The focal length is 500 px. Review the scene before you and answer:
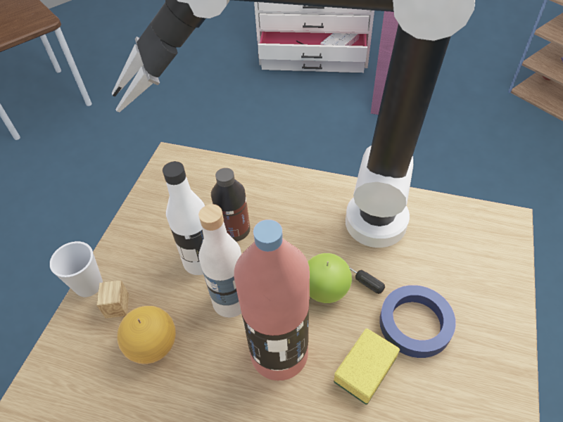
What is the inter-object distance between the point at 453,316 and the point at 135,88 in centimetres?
61.3

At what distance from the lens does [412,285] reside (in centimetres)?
79.6

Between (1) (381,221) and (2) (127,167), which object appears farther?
(2) (127,167)

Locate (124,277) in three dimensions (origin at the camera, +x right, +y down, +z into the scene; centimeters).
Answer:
(-26.8, 11.4, 85.3)

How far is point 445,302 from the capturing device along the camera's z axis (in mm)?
775

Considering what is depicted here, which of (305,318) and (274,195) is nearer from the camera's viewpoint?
(305,318)

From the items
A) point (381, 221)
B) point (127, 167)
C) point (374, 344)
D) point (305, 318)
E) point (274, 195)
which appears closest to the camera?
point (305, 318)

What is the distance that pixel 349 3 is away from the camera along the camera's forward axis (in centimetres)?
59.8

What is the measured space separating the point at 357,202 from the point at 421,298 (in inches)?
7.17

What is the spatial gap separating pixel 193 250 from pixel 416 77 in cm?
42.3

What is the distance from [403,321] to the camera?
0.783 m

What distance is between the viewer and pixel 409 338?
2.429 ft

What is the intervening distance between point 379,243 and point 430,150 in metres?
1.537

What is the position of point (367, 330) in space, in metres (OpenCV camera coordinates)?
(0.127, 0.179, 0.741)

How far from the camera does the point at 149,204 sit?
95.4 cm

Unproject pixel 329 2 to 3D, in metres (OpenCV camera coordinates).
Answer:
(0.059, -0.256, 0.611)

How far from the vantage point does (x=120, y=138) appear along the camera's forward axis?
238.9 cm

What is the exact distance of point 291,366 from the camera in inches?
27.61

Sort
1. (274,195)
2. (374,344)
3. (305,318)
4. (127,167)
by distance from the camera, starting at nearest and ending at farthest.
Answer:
(305,318) → (374,344) → (274,195) → (127,167)

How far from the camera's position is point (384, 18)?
2.043m

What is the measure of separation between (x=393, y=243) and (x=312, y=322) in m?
0.206

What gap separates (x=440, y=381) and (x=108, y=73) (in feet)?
8.296

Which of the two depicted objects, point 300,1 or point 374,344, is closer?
point 300,1
